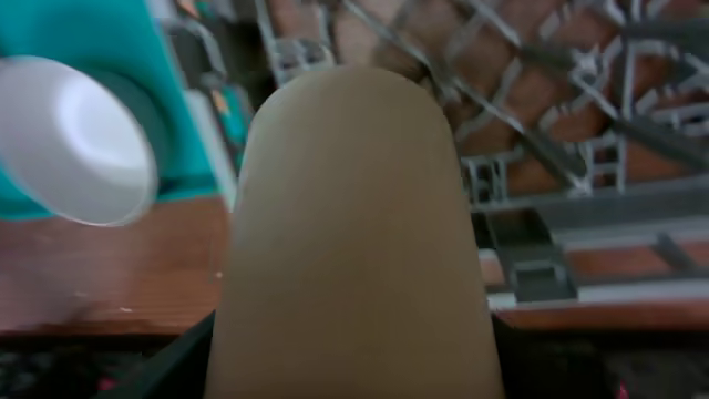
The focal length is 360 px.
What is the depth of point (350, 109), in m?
0.09
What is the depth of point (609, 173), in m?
0.23
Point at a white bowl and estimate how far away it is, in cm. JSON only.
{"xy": [78, 159], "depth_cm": 29.3}
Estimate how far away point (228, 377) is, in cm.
6.4
